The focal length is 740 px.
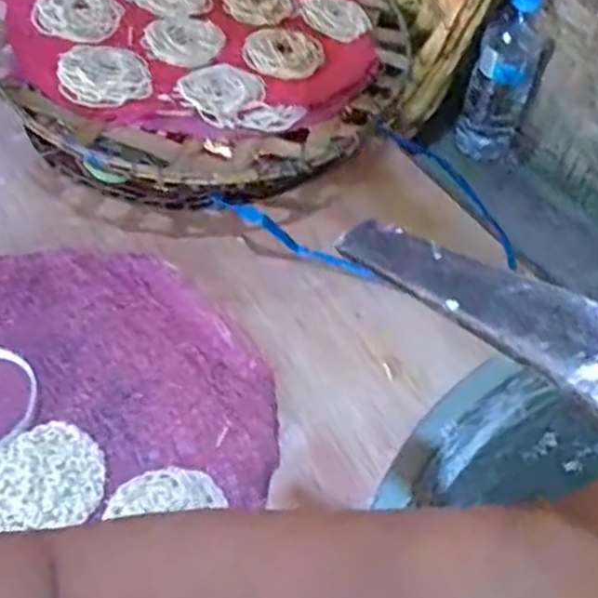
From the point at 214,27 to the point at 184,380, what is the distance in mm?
335

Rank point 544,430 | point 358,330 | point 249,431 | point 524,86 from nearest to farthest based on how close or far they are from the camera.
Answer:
point 544,430, point 249,431, point 358,330, point 524,86

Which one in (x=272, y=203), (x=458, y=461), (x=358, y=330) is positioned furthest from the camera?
(x=272, y=203)

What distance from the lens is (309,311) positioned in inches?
25.27

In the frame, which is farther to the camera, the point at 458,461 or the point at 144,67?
the point at 144,67

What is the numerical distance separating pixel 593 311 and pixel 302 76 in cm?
49.5

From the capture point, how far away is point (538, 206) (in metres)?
0.881

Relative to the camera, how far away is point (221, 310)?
63.8cm

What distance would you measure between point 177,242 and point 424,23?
349mm

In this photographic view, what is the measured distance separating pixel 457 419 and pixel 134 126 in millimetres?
378

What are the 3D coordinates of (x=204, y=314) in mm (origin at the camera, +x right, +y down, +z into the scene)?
(-79, 12, 630)

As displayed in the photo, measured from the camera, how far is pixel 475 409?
0.409 m

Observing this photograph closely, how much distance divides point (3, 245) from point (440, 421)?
0.440 meters

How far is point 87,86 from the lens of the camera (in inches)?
25.30

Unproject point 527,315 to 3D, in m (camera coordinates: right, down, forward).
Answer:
(0.075, 0.005, 0.245)

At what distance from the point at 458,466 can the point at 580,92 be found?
530 millimetres

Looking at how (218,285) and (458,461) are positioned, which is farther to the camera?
(218,285)

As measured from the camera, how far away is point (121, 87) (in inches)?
25.34

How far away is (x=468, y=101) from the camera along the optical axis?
0.846m

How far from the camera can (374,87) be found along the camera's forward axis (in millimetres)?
693

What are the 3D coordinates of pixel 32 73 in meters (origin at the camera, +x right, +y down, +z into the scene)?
(-0.237, -0.201, 0.648)

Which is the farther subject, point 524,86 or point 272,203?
point 524,86

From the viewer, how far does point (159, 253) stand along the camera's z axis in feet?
2.177
